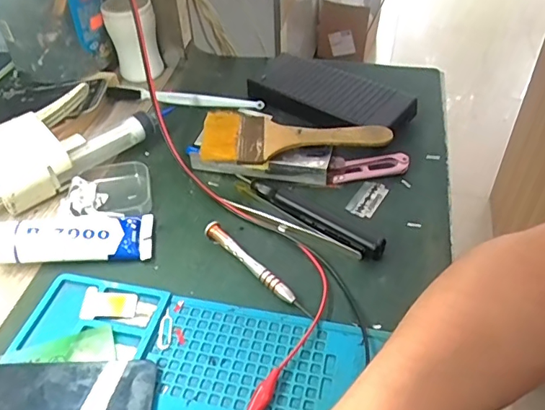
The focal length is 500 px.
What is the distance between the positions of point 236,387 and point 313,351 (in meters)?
0.053

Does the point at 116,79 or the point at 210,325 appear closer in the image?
the point at 210,325

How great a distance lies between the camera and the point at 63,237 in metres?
0.374

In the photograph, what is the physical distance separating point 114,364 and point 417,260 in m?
0.222

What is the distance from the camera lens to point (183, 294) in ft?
1.176

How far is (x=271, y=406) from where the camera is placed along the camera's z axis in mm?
295

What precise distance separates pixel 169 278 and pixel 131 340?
5.5 centimetres

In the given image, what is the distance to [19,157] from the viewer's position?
15.91 inches

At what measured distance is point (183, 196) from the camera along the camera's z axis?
1.429 ft

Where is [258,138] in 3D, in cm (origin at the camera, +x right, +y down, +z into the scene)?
(-1.2, -5.8, 43.8)

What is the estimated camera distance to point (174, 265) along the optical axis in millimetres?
381

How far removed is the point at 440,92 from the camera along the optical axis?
0.531 metres

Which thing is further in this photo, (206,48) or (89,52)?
(206,48)

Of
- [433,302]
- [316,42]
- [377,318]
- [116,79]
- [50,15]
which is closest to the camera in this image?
[433,302]

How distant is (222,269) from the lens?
1.226 feet

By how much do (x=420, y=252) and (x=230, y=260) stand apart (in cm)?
14.4

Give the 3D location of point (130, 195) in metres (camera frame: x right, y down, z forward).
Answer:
(-0.124, -0.008, 0.437)

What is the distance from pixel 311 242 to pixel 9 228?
0.746 ft

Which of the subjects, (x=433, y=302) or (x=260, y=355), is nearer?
(x=433, y=302)

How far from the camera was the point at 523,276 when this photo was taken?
10.96 inches

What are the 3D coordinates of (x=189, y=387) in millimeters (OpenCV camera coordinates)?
(-51, 112, 307)

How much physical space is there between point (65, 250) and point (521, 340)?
310 millimetres

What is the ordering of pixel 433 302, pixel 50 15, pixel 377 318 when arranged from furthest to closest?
pixel 50 15 > pixel 377 318 > pixel 433 302
